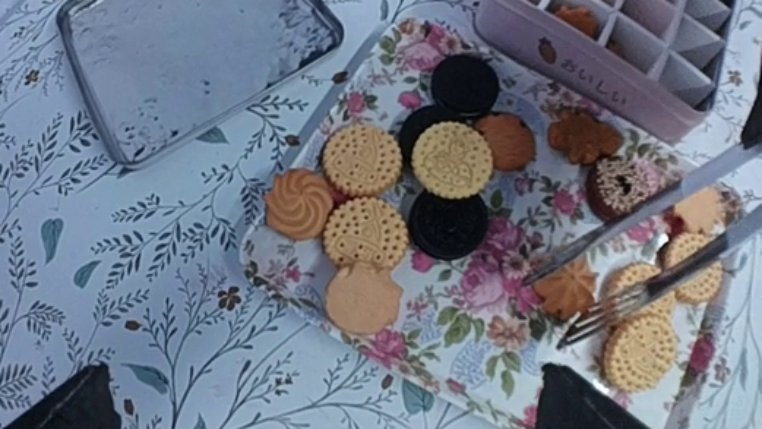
Would nudging the camera rightward bring the lilac divided box at (651, 66) closer to the middle of the view? yes
If the image were flipped top to bottom before planning, on which side, right or left, would the lilac divided box at (651, 66) appear? right
